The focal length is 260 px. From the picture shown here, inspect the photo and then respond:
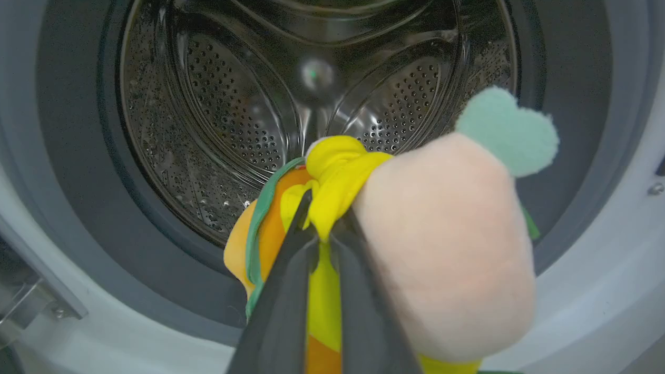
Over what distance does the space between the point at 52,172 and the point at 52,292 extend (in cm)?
10.2

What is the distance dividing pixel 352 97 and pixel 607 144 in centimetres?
41.5

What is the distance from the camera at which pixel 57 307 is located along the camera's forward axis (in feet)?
0.577

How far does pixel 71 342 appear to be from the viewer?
192 millimetres

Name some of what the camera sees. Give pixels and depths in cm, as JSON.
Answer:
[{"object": "grey gasket", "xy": [74, 156], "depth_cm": 13.8}]

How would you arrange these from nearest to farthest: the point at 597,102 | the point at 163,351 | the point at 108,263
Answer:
1. the point at 597,102
2. the point at 108,263
3. the point at 163,351

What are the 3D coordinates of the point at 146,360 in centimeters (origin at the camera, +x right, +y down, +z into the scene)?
(-16.5, 15.4, 22.1)

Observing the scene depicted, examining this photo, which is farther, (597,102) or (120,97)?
(120,97)

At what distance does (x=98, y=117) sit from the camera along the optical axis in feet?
0.524

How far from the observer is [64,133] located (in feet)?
0.427

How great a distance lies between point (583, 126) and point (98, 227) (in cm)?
28.9

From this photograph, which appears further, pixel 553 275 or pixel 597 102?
pixel 553 275

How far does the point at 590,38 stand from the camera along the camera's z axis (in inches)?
4.29

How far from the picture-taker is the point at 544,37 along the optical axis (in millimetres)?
134

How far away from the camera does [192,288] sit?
8.12 inches

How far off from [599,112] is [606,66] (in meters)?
0.024

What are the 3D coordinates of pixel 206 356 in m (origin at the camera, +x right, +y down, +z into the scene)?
(-0.112, 0.151, 0.226)

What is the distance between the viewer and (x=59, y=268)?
161 millimetres
